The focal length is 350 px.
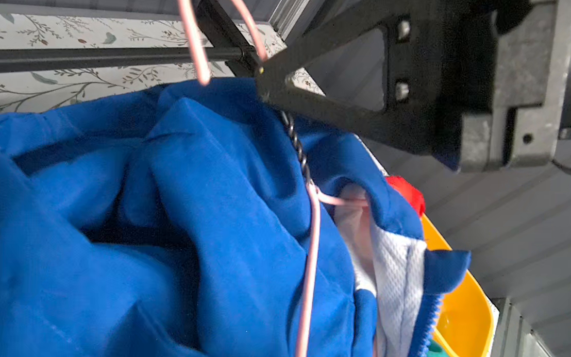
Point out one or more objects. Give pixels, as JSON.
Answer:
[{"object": "pink hanger", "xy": [306, 283]}]

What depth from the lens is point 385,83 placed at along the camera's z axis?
0.489ft

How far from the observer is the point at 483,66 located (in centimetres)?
12.2

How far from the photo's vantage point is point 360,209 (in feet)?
0.649

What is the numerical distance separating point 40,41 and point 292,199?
0.393 m

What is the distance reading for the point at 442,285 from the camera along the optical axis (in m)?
0.189

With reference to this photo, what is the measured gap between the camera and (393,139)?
15.2cm

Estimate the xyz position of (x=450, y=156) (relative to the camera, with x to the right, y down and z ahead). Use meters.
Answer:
(0.063, -0.007, 0.136)

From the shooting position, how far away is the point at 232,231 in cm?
12.6

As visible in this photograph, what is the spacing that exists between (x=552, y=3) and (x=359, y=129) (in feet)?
0.233

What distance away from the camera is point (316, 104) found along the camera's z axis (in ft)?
0.521

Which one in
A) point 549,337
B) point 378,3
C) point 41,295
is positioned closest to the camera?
point 41,295

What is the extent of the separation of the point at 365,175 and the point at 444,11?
8.0 centimetres

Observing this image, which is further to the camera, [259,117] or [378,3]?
[259,117]

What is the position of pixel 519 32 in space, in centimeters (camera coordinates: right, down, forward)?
(7.1, -4.1, 11.2)

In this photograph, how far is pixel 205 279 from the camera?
11.3cm

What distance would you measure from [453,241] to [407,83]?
26.64 inches

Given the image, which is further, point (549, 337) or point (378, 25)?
point (549, 337)
